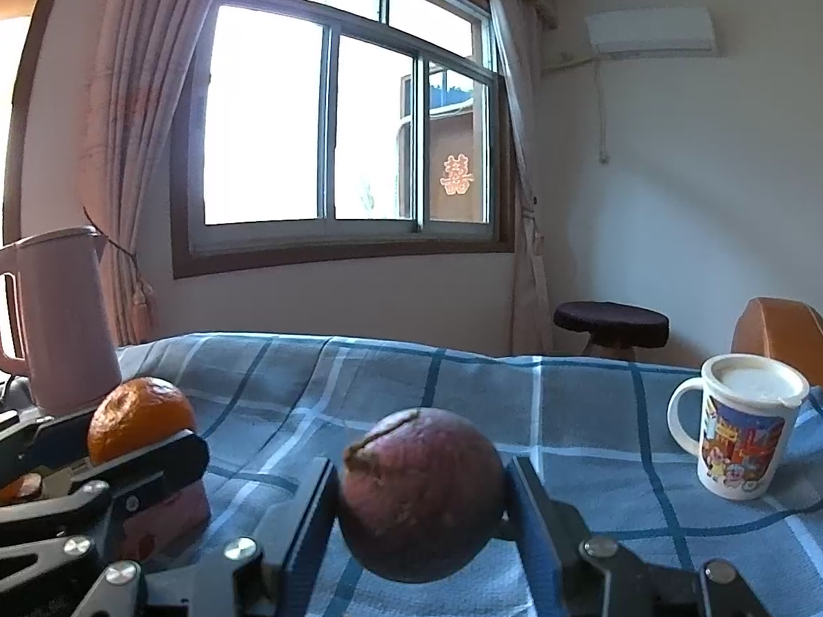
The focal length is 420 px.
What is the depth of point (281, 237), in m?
1.406
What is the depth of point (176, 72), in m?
0.824
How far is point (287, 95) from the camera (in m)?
1.303
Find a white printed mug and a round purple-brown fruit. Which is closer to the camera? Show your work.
White printed mug: at (743, 429), depth: about 23.4 cm
Round purple-brown fruit: at (422, 495), depth: about 9.5 cm
Compare the depths: 9.5 < 23.4
Answer: round purple-brown fruit
